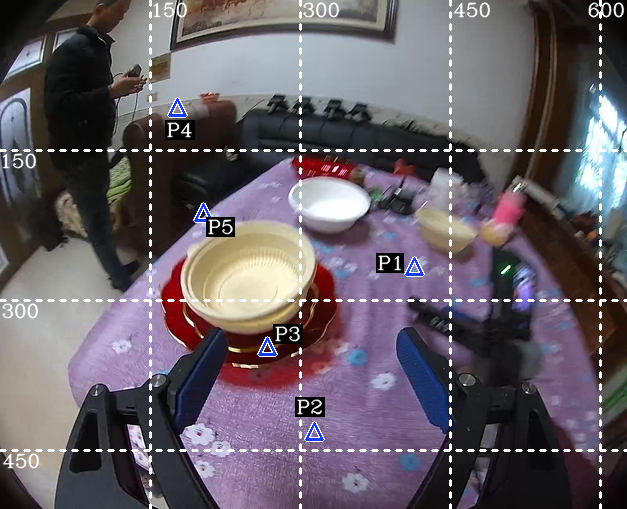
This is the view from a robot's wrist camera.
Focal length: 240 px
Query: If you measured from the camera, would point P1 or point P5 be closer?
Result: Point P1.
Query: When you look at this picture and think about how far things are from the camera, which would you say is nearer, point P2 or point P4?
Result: Point P2.
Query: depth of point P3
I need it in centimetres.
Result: About 22.5 cm.
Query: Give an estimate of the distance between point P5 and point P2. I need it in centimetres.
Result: About 134.7 cm.
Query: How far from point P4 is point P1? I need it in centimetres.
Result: About 150.0 cm.
